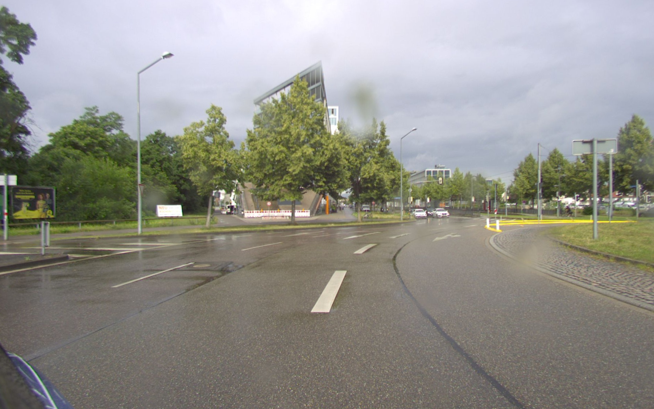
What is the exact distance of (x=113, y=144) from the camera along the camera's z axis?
172 ft

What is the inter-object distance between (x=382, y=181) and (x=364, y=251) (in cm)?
2511

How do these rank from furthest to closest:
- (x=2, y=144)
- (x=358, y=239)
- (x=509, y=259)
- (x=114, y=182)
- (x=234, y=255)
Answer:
1. (x=114, y=182)
2. (x=2, y=144)
3. (x=358, y=239)
4. (x=234, y=255)
5. (x=509, y=259)

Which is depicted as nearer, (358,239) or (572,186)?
(358,239)

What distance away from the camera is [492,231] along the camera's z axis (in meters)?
18.6

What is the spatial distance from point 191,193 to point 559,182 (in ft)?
246

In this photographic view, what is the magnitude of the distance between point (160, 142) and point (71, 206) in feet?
159

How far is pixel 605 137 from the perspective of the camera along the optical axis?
11.5 m

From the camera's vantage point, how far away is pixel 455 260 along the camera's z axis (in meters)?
8.94

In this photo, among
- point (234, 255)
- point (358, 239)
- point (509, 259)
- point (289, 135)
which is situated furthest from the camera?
point (289, 135)

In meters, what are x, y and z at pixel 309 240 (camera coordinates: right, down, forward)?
(-0.81, 1.60, 16.37)

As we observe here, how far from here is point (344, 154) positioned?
3671 centimetres

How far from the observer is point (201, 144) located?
86.0 feet

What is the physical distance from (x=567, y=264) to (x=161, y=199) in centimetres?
6035

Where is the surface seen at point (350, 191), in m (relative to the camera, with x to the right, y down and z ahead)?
(2.55, -1.42, 39.65)

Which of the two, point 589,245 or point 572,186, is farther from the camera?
point 572,186

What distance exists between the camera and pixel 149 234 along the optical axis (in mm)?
24277

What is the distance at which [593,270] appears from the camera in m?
6.92

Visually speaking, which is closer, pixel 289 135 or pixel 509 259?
pixel 509 259

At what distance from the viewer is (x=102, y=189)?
113 ft

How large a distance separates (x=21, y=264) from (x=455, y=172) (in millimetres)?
64986

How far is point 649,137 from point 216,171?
2481 inches

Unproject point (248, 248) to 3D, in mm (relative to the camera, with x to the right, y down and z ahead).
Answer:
(-2957, 1621, 13637)
